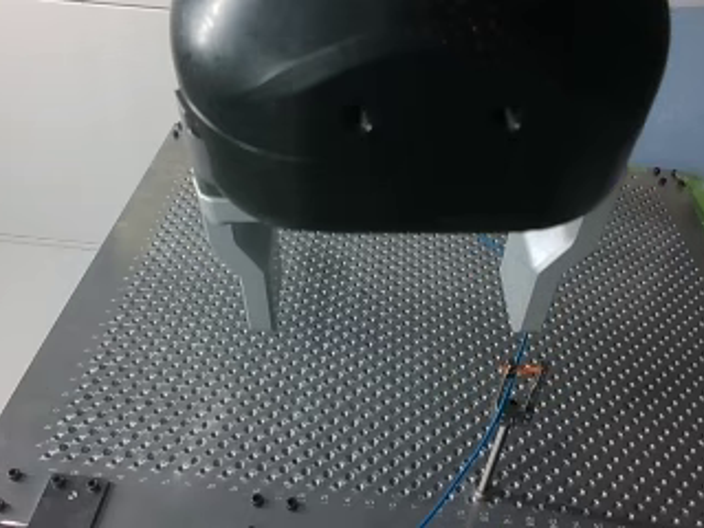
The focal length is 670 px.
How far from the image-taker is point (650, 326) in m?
0.791

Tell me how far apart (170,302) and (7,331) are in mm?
1089

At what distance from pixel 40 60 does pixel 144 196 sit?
0.834 metres

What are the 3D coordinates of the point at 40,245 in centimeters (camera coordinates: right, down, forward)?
(-88.5, -5.3, 190.0)

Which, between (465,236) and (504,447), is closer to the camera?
(504,447)

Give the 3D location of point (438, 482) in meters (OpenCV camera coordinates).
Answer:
(0.079, 0.198, 0.601)

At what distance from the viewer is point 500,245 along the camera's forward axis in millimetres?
899

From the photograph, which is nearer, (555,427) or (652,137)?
(555,427)

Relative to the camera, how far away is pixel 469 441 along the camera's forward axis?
0.641m

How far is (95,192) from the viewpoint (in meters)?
1.760

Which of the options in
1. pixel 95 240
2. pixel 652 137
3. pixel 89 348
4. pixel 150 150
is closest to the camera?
pixel 89 348

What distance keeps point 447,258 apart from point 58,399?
486mm

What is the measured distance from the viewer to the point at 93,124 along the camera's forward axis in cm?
163.4

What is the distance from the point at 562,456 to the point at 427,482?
13.6 centimetres

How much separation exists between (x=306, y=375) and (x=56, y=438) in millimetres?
244

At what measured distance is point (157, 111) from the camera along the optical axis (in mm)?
1593

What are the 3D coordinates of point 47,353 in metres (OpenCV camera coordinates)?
(-0.315, 0.092, 0.688)

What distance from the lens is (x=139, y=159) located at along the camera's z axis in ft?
5.514

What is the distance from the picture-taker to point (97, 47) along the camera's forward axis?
4.950ft

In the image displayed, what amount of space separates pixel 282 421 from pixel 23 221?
1.492m

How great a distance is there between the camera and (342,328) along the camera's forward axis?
0.749 metres

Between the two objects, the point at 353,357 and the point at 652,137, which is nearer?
the point at 353,357

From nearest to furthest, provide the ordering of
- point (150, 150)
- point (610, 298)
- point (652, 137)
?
point (610, 298) → point (652, 137) → point (150, 150)
